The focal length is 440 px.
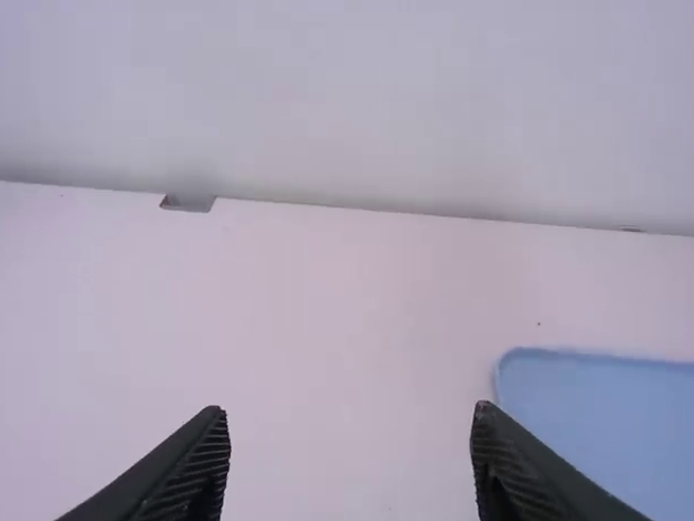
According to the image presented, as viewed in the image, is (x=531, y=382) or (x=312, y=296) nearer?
(x=531, y=382)

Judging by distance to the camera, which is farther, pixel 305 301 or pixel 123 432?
pixel 305 301

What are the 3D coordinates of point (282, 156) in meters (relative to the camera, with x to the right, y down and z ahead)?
(-0.079, -0.127, 0.537)

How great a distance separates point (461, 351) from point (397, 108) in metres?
0.268

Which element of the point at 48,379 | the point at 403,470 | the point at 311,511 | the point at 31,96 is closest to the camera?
the point at 311,511

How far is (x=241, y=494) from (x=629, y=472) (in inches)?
11.67

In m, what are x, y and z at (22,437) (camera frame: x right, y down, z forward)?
(-0.252, 0.138, 0.334)

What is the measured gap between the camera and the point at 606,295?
469 mm

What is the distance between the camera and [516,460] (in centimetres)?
6.9

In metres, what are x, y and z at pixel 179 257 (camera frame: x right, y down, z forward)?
(-0.185, -0.004, 0.482)

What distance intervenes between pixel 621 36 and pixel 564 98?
2.73 inches

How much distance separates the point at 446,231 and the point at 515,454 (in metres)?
0.478

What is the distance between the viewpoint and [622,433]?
1.165 ft

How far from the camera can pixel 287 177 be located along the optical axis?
55.7 cm

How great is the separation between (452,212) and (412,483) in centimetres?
35.0

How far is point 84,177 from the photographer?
587mm

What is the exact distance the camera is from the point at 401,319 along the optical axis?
43.4cm

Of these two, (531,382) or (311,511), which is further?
(531,382)

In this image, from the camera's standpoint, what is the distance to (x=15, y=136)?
55.1cm

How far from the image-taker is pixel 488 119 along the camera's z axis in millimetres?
482

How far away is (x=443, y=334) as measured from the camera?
423 millimetres

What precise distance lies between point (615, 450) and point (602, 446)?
1.0cm

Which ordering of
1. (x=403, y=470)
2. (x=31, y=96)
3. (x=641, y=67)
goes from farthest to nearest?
(x=31, y=96), (x=641, y=67), (x=403, y=470)
